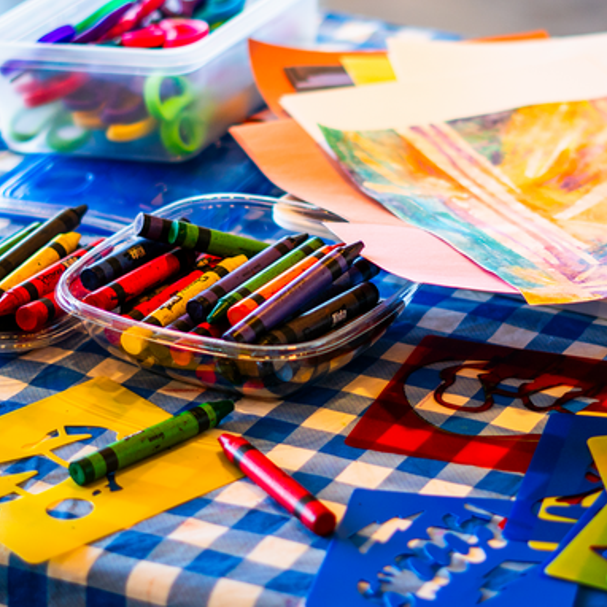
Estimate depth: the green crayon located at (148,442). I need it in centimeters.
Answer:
Close to 59.7 cm.
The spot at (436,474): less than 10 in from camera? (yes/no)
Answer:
no
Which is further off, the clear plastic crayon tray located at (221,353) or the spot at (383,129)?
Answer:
The more distant is the spot at (383,129).
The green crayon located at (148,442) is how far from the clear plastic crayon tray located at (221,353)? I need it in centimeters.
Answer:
I'd say 5.2 cm.
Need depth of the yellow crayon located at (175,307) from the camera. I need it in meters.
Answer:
About 0.647 m.
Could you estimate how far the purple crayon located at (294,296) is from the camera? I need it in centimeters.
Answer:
63.7 cm or so.
